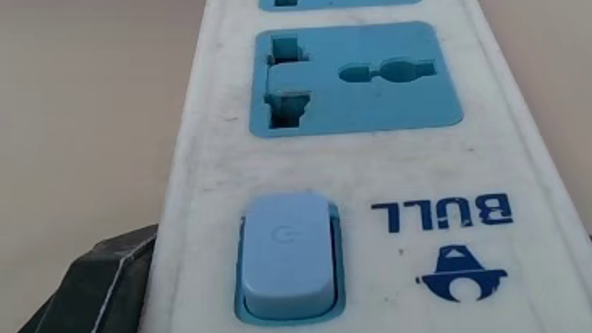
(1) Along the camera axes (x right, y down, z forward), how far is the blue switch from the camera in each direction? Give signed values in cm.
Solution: (-0.3, 1.0, 6.9)
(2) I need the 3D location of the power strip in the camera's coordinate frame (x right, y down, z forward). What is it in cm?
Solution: (0.8, 1.4, 6.8)
